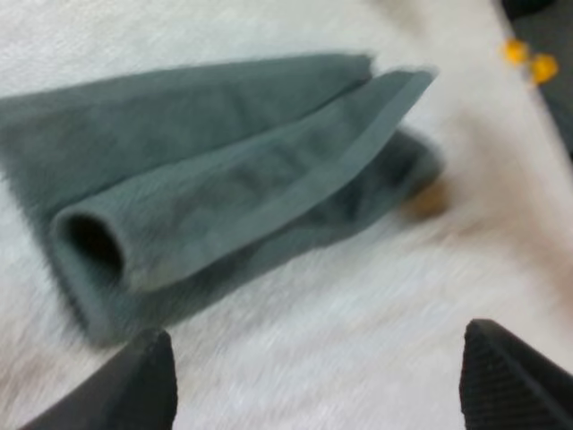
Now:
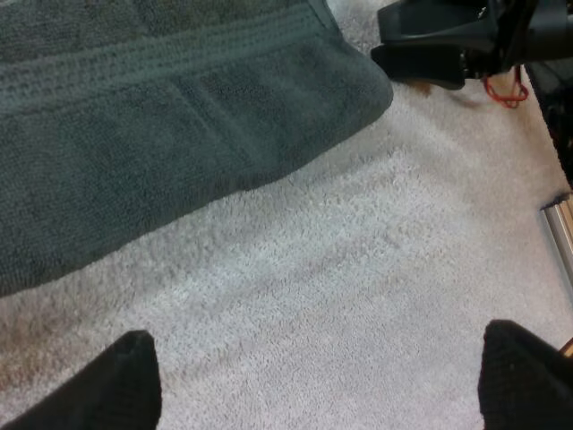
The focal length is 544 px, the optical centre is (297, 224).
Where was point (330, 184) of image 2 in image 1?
[391, 241]
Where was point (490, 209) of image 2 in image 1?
[536, 265]
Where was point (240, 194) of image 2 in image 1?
[316, 251]
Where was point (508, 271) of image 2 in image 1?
[557, 326]
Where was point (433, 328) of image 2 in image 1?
hidden
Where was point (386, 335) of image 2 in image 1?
[447, 386]
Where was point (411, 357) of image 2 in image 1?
hidden
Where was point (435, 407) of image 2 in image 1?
out of view
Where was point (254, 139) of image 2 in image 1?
[328, 200]
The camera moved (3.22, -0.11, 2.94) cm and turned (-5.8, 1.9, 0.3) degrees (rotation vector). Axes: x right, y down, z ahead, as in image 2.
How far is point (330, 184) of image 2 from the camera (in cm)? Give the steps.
Same point in image 1: (391, 241)
Lens distortion: small
Corrected for the turn = (391, 241) rotated by (5.8, -1.9, -0.3) degrees = (373, 185)
Disparity in x = 373 - 330 = 43 px
Pixels from centre = 373 - 297 = 76 px
Depth = (focal length × move right - pixels from centre × move ahead) / disparity = (544 × 3.22 - 76 × 2.94) / 43 = (1751.68 - 223.44) / 43 = 1528.24 / 43 = 35.5 cm
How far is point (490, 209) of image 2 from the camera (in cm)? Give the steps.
Same point in image 1: (536, 265)
Lens distortion: small
Corrected for the turn = (536, 265) rotated by (5.8, -1.9, -0.3) degrees = (514, 208)
Disparity in x = 514 - 490 = 24 px
Pixels from centre = 514 - 297 = 217 px
Depth = (focal length × move right - pixels from centre × move ahead) / disparity = (544 × 3.22 - 217 × 2.94) / 24 = (1751.68 - 637.98) / 24 = 1113.7 / 24 = 46.4 cm
